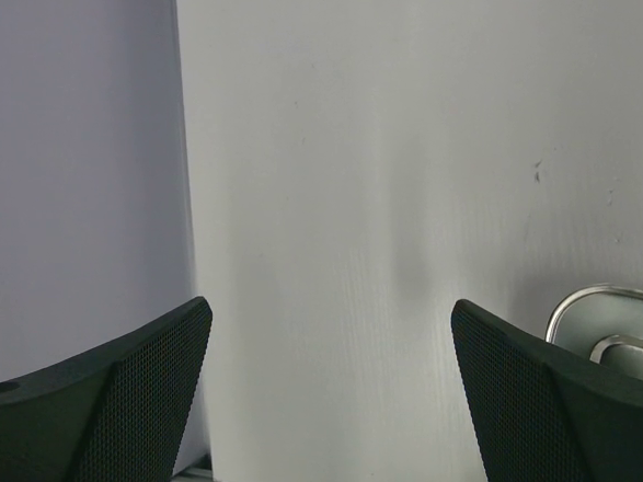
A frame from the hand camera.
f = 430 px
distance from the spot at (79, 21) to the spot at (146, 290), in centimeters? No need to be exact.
around 24 cm
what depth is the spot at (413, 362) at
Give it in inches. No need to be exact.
around 12 in
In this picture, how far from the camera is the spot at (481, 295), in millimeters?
around 286 mm
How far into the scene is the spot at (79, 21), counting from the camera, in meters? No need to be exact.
around 0.36 m
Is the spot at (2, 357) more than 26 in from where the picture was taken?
no
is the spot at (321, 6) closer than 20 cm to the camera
no
